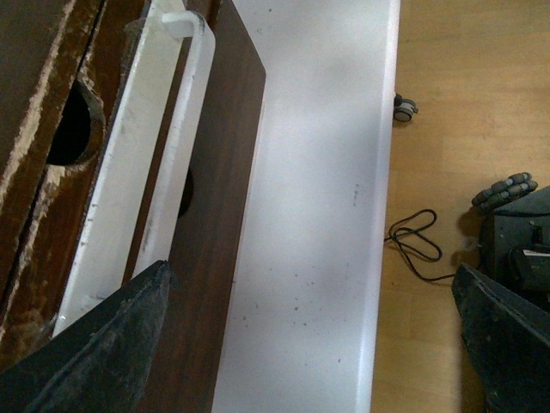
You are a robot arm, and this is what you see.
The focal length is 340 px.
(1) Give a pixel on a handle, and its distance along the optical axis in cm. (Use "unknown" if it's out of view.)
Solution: (130, 172), 17.1 cm
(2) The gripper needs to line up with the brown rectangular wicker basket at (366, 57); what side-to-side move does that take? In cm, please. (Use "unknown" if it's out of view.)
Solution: unknown
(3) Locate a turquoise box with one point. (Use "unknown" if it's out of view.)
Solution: unknown
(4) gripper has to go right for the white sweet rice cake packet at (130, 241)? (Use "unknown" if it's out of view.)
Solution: unknown
